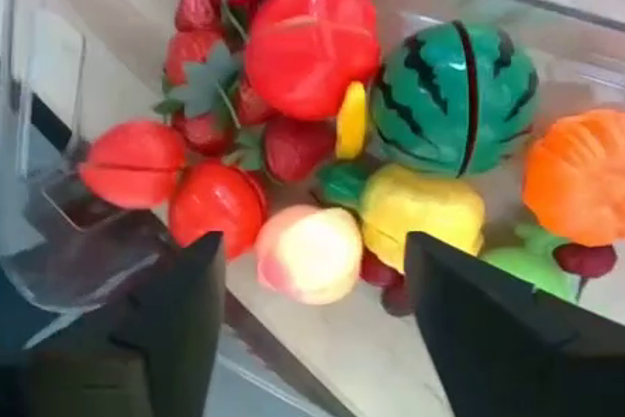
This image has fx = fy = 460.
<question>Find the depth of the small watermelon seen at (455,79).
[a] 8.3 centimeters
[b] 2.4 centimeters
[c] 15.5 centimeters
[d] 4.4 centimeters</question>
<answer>[c]</answer>
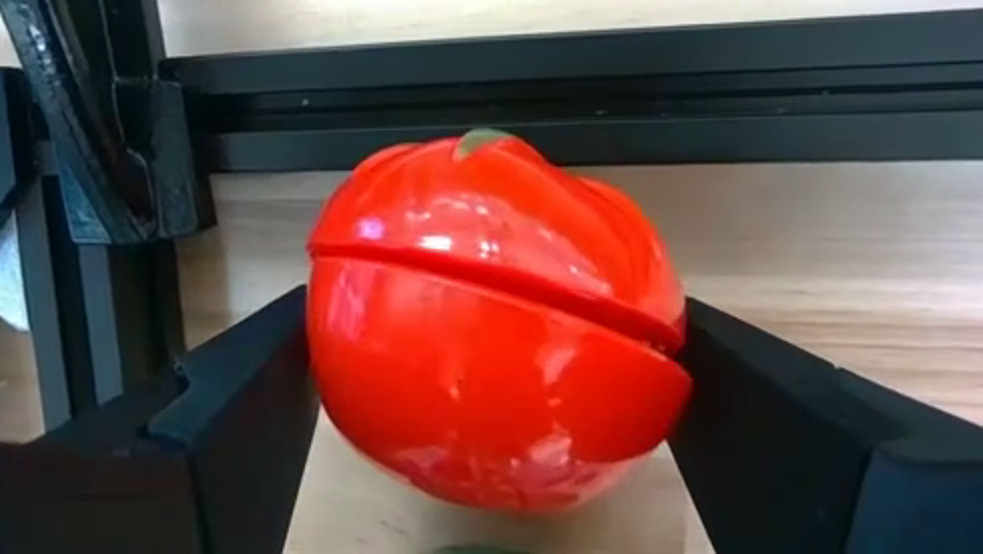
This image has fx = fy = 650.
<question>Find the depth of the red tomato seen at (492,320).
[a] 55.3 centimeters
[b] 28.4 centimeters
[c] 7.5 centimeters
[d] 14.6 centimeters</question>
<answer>[c]</answer>
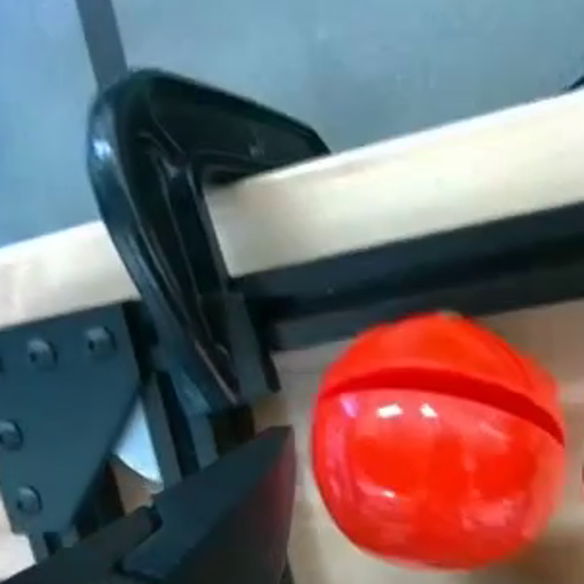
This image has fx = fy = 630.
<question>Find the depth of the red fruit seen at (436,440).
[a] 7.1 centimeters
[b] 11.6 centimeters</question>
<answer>[b]</answer>
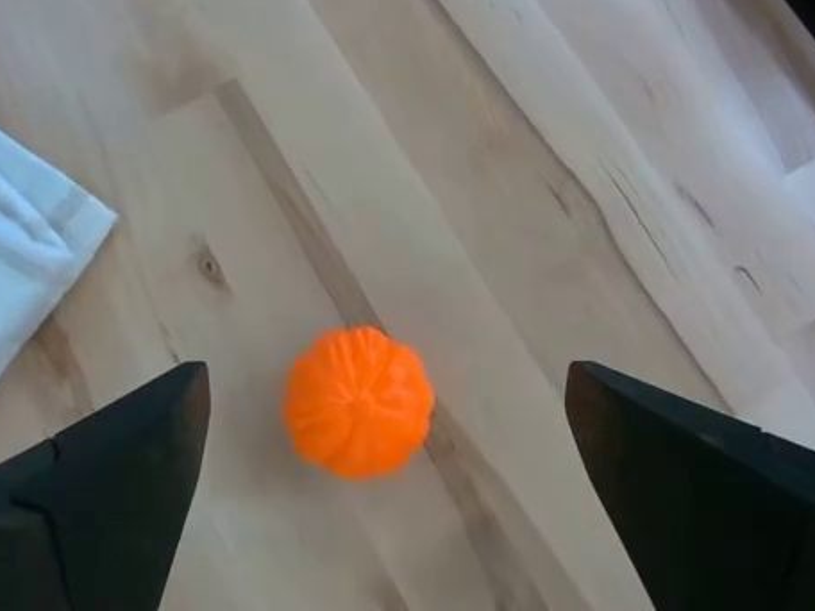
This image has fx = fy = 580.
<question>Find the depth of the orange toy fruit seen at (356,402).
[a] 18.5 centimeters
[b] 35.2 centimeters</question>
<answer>[a]</answer>
